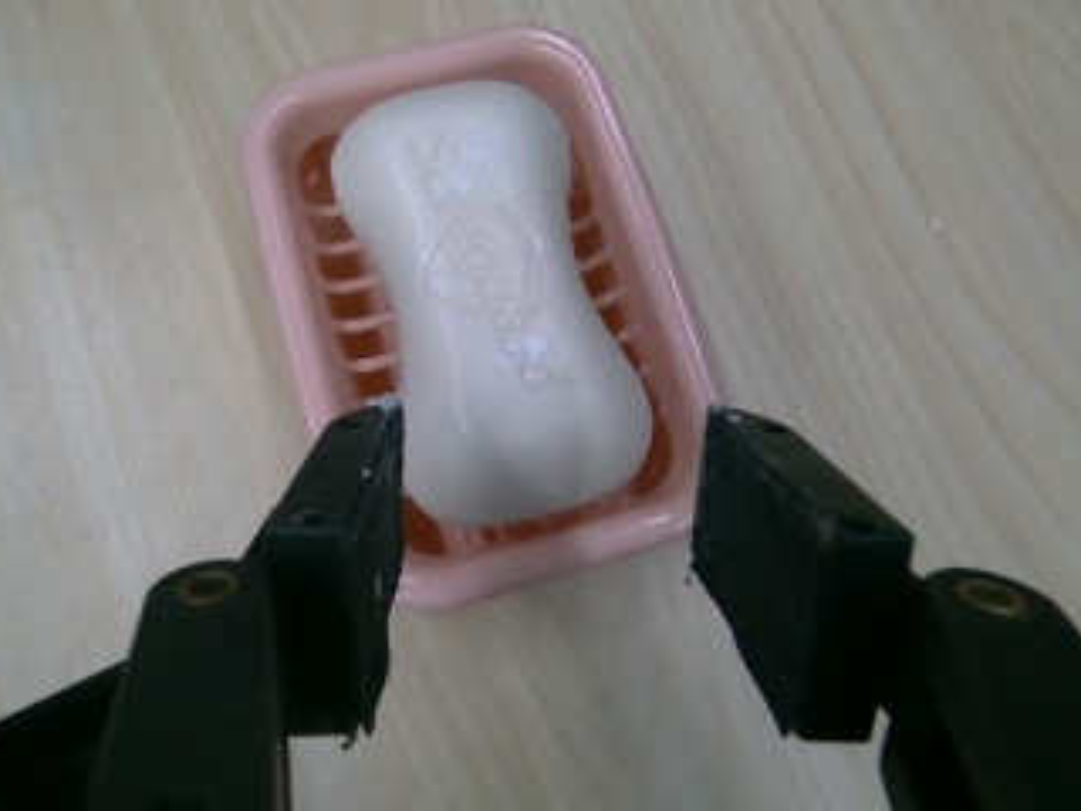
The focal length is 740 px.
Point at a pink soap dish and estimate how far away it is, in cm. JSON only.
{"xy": [467, 562], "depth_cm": 14.4}
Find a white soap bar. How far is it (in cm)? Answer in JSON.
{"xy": [521, 390], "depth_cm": 13.7}
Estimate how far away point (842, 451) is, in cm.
18.6
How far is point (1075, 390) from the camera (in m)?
0.192
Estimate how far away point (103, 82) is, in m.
0.198
